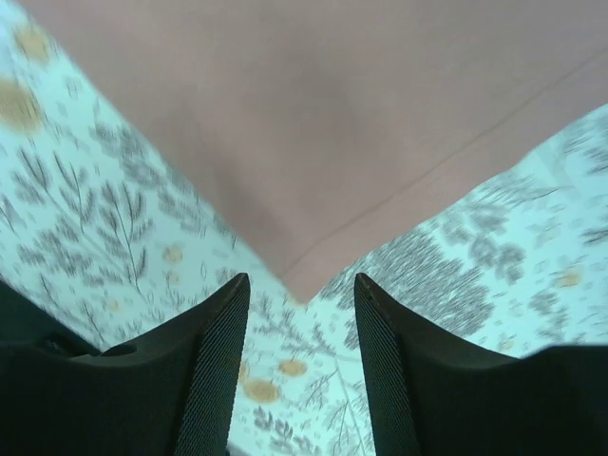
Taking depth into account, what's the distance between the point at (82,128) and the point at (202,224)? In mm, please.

85 mm

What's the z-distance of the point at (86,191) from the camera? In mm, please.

225 mm

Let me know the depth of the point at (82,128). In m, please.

0.207 m

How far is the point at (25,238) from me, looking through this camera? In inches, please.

9.6 in

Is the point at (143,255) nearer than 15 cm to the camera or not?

No

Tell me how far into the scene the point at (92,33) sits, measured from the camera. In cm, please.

18.4 cm

